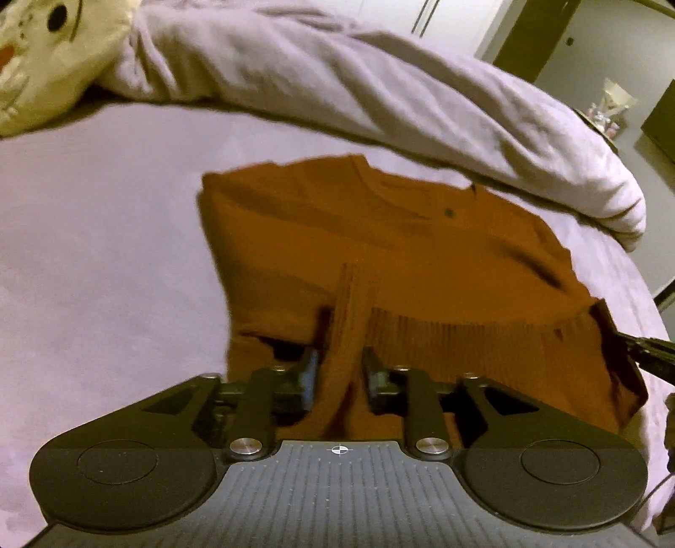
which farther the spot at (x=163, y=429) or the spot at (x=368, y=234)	The spot at (x=368, y=234).
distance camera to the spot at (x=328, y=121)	37.0 centimetres.
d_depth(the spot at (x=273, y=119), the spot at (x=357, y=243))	12.0 centimetres.
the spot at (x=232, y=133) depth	32.6 centimetres.
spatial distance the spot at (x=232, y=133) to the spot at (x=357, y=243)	21.0 centimetres.
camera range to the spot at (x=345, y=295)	16.3 centimetres.
